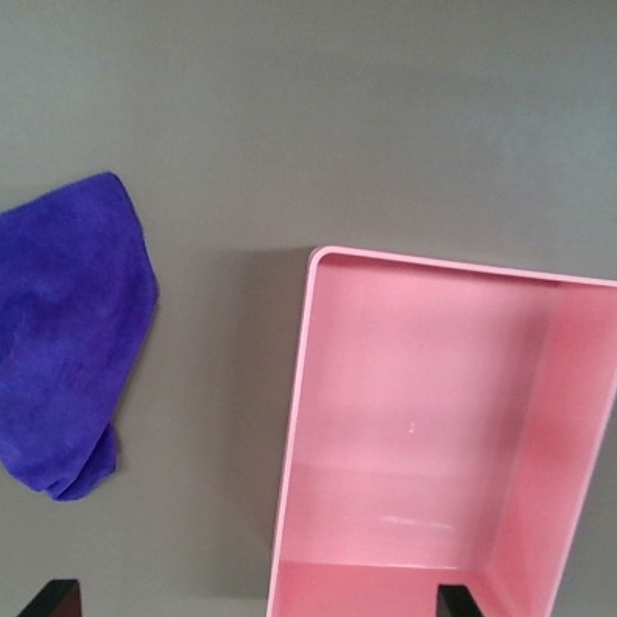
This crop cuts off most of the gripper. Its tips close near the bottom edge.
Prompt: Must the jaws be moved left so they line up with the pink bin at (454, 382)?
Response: no

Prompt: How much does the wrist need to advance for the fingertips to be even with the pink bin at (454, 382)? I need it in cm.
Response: ~37.8cm

